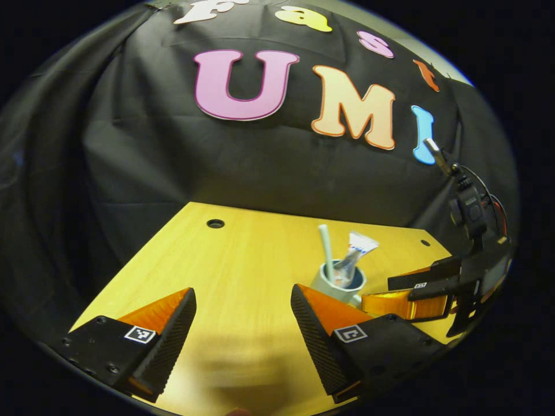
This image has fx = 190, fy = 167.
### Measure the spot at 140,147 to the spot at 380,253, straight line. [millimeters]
That's roughly 899 millimeters.

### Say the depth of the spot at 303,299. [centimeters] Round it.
12 centimeters from the camera.

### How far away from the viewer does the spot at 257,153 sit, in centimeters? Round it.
Estimated at 56 centimeters.

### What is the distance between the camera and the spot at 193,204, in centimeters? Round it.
Approximately 62 centimeters.

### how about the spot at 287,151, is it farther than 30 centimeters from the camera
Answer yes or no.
Yes

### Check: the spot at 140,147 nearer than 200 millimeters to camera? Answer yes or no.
No

